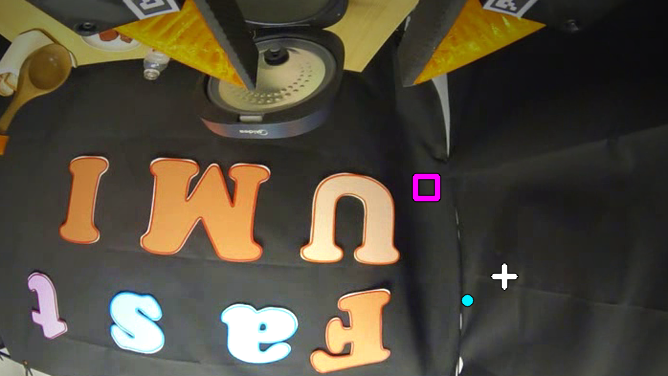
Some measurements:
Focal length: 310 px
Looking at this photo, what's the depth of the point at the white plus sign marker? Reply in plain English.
From the viewpoint of this photo, the point at the white plus sign marker is 71.6 centimeters away.

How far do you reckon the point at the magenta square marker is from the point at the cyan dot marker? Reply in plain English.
In the real scene, the point at the magenta square marker and the point at the cyan dot marker are separated by 44.9 centimeters, point to point.

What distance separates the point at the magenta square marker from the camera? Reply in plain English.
The depth at the point at the magenta square marker is 93.9 centimeters.

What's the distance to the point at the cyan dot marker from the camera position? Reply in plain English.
The point at the cyan dot marker has a depth from the camera of 86.9 centimeters.

